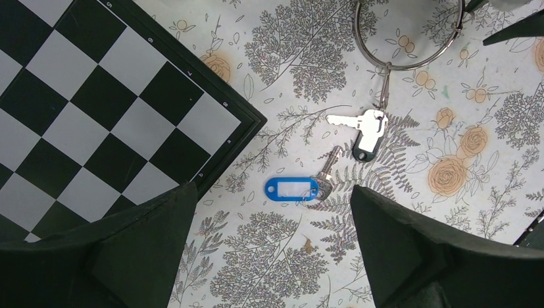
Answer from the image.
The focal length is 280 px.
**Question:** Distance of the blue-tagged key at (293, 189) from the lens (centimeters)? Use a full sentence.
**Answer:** In this image, the depth of the blue-tagged key at (293, 189) is roughly 25.8 cm.

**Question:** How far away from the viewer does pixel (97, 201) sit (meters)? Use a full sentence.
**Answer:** The distance between the lens and pixel (97, 201) is 0.227 m.

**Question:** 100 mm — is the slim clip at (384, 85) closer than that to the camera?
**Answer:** no

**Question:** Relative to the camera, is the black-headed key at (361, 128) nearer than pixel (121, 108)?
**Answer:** no

